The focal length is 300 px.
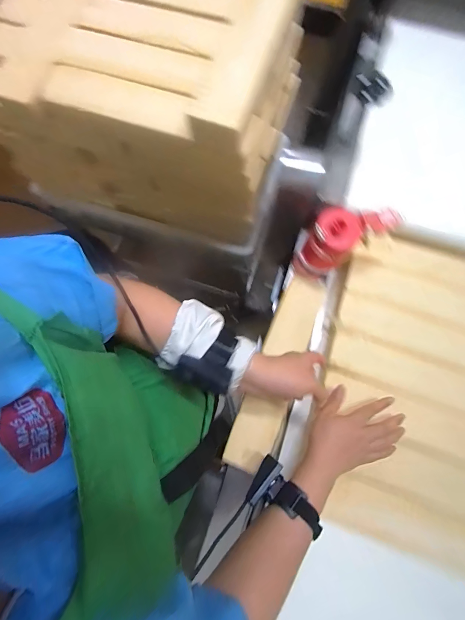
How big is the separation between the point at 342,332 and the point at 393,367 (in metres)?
0.105

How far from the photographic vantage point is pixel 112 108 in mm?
457

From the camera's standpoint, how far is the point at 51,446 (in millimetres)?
213

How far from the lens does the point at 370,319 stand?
56.6 centimetres

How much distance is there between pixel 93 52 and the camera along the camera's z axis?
1.543ft

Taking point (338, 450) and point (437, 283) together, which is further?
point (437, 283)

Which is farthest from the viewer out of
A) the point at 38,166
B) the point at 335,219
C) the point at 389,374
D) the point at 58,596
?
the point at 38,166

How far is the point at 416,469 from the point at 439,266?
1.231 ft

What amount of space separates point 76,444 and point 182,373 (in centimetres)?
14.7

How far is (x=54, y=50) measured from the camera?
0.481 m

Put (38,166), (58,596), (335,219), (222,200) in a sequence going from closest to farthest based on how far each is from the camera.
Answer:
1. (58,596)
2. (335,219)
3. (222,200)
4. (38,166)

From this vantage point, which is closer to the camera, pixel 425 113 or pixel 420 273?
pixel 420 273

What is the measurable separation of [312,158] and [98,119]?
0.380 m

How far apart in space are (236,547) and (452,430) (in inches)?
16.04

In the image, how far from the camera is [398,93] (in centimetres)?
64.8

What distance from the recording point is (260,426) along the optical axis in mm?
535

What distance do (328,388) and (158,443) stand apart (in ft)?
1.013

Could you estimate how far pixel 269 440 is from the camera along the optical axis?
1.727 feet

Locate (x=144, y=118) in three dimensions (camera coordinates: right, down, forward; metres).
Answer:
(-0.138, -0.307, 0.449)

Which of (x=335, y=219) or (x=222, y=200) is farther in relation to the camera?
(x=222, y=200)

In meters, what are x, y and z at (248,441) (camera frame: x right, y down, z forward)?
(0.030, 0.222, 0.530)

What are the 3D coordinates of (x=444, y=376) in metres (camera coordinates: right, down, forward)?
(0.379, 0.113, 0.530)

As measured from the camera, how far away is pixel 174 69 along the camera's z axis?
46.0 centimetres
